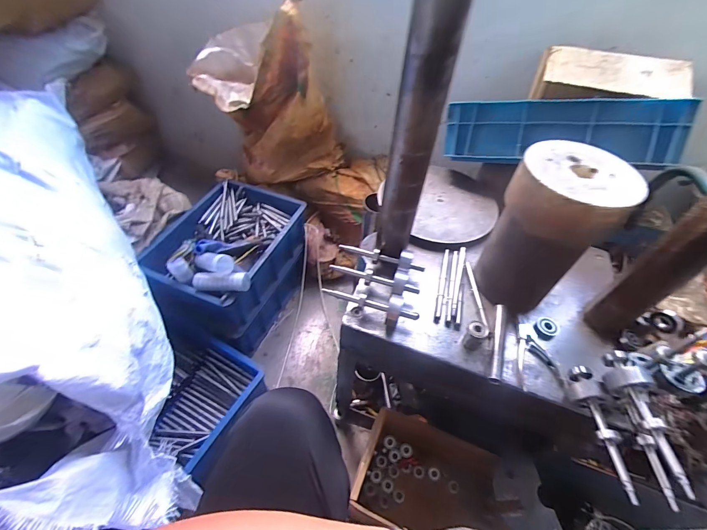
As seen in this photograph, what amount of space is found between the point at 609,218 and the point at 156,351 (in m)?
0.748

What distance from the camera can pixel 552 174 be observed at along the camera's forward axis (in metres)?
0.420

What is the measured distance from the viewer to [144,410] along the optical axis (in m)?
0.577

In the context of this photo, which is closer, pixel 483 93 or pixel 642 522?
pixel 642 522

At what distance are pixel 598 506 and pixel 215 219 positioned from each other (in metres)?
1.163

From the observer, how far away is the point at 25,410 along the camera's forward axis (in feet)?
1.540

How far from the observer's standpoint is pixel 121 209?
35.34 inches

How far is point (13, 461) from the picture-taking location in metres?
0.541

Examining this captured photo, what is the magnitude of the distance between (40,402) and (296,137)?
85.8 cm

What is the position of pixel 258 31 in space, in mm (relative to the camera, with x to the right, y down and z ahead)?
(-286, -703, 990)

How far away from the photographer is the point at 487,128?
2.356ft

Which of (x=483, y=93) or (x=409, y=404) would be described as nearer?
(x=409, y=404)

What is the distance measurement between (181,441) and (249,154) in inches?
33.96

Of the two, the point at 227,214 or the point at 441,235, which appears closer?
the point at 441,235

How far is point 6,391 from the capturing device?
430 millimetres

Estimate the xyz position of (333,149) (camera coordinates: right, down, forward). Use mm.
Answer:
(-68, -386, 1107)

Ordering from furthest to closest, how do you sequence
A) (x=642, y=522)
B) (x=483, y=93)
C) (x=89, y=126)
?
(x=89, y=126)
(x=483, y=93)
(x=642, y=522)

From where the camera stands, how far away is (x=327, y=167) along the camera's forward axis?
1.109 meters

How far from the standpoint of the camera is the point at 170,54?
4.297ft

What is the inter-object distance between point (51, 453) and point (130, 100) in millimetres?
1314

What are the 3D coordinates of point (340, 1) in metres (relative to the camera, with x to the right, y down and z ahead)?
(-0.035, -0.720, 0.898)

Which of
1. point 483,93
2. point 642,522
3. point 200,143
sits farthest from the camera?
point 200,143

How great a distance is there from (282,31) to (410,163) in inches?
25.65
